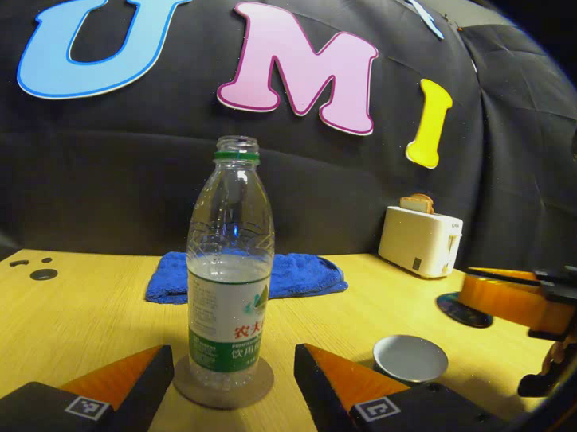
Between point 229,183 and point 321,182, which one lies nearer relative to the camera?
point 229,183

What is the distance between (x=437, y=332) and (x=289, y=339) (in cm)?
24.2

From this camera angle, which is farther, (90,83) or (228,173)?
(90,83)

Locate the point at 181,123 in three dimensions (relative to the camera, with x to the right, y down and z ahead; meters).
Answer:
(-0.169, -0.178, 0.377)

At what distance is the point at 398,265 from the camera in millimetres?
632

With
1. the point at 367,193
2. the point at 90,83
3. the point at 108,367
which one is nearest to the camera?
the point at 108,367

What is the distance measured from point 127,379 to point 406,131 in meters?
0.74

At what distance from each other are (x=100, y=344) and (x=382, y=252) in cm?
69.3

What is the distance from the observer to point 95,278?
32.3 cm

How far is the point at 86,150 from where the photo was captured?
320 mm

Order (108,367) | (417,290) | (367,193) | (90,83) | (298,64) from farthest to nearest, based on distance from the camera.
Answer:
1. (367,193)
2. (417,290)
3. (298,64)
4. (90,83)
5. (108,367)

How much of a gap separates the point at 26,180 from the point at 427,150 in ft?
3.16

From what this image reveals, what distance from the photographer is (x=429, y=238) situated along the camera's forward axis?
0.55m

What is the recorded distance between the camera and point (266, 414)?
15.2cm

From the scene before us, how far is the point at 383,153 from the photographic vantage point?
59.2 cm

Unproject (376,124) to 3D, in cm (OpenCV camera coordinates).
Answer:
(21.9, -24.5, 55.5)

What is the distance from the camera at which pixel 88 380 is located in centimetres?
6.6

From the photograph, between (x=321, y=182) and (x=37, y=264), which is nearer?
(x=37, y=264)

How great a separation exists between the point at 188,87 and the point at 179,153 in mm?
132

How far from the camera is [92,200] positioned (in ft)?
1.17

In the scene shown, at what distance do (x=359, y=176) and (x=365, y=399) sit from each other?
21.94 inches

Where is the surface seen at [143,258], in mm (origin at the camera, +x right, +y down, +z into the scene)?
(-281, 92, 440)

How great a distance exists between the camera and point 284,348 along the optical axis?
0.26 metres
